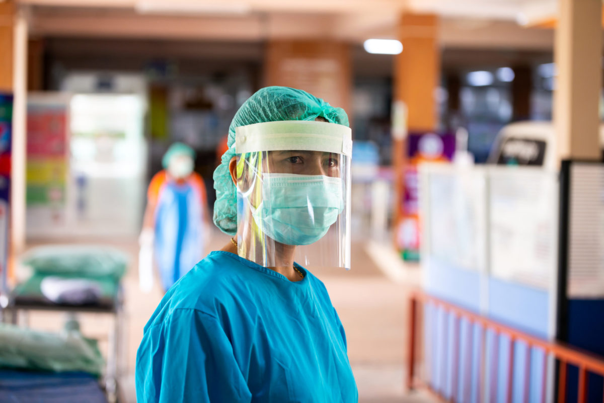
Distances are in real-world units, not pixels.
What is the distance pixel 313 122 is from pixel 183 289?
0.44m

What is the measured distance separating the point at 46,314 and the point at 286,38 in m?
6.68

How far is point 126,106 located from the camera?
12.2m

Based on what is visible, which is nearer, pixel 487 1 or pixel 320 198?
pixel 320 198

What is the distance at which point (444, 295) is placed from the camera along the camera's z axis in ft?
12.8

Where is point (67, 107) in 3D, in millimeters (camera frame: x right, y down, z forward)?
(-4360, -1752, 11062)

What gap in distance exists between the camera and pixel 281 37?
1080cm

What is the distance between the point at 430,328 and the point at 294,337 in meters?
2.77

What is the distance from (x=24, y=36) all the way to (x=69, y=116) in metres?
2.95

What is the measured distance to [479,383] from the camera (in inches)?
130

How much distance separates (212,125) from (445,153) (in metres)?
9.44

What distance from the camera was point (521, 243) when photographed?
311 centimetres

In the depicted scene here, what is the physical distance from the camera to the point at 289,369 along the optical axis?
119 cm

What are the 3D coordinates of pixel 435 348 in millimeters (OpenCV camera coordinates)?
(847, 939, 3783)

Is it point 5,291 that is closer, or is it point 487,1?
point 5,291

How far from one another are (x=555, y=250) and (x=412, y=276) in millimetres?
5318

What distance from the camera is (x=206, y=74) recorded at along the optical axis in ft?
51.1

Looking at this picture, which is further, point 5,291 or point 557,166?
point 5,291

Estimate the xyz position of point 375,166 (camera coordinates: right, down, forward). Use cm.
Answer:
(191, -90, 1548)

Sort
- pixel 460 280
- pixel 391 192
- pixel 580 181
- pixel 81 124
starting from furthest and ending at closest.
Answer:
pixel 391 192 > pixel 81 124 > pixel 460 280 > pixel 580 181

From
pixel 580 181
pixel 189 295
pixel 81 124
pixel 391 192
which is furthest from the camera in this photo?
pixel 391 192

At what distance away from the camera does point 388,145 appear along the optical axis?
63.0ft

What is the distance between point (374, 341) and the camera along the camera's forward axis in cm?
516
